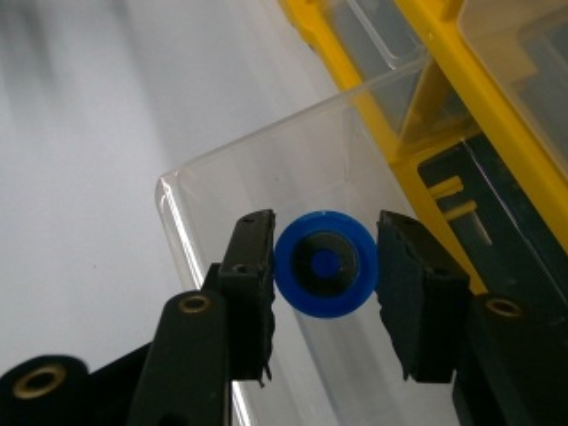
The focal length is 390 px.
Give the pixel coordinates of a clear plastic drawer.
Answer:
(205, 187)

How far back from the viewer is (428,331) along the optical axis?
72mm

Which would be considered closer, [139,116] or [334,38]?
[334,38]

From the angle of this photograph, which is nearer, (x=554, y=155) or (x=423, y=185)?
(x=554, y=155)

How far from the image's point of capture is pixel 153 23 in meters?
0.29

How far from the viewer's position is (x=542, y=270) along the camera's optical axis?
0.19m

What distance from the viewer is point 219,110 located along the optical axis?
263mm

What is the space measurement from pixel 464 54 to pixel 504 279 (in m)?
0.12

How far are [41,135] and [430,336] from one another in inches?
11.55

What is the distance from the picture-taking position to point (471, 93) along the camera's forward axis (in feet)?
0.39

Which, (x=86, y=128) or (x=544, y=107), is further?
(x=86, y=128)

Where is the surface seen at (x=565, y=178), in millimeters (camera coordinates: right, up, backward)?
(76, 9, -103)

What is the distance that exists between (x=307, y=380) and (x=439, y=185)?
0.13 m

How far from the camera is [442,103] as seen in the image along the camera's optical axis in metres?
0.17

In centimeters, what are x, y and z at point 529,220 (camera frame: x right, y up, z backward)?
(12.6, -0.4, -19.6)

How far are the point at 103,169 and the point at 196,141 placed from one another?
0.07 m

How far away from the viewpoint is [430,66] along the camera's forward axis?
0.462ft

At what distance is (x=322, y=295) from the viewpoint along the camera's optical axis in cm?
8.5
